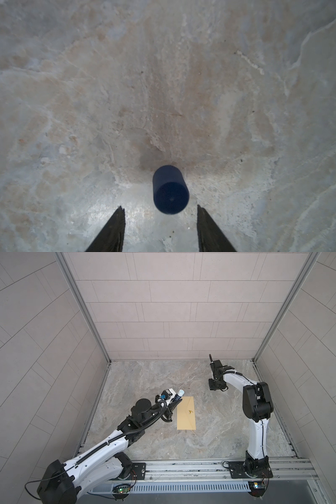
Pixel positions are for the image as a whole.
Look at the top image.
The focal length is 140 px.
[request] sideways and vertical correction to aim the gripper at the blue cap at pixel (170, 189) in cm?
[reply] 0.8 right, 1.5 up
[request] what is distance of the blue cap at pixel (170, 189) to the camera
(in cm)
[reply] 9.4
